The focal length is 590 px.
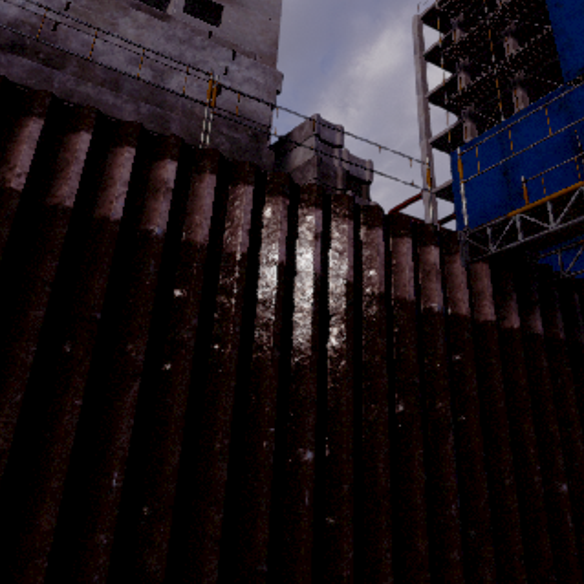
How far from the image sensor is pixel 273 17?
4133cm

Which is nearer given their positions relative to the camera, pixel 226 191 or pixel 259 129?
pixel 226 191

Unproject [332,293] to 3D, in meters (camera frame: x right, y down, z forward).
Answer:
(0.48, -0.02, 7.43)

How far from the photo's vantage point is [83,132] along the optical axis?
6.04 metres

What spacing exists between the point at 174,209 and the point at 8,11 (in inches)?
131

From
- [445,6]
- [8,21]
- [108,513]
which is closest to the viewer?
[108,513]

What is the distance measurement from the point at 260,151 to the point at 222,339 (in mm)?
3027

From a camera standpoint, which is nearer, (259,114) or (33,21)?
(33,21)

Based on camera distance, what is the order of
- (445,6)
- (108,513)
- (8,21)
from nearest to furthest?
1. (108,513)
2. (8,21)
3. (445,6)

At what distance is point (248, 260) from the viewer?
6.78 meters

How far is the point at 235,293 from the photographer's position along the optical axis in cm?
657

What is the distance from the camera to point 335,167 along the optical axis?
8571mm

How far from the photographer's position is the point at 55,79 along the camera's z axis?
22.0 ft

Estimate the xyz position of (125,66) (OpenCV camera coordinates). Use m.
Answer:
(-2.22, -2.99, 7.29)

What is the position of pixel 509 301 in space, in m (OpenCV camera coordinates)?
(3.22, 0.07, 9.01)

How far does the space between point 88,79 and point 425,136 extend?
120 ft

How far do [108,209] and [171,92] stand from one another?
2051 mm

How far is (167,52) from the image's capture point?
7.69 meters

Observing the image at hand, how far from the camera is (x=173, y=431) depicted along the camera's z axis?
5868mm

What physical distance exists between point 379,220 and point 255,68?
9.92 ft

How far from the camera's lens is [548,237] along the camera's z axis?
8743 mm

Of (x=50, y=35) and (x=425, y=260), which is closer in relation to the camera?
(x=50, y=35)

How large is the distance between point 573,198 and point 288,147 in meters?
4.07
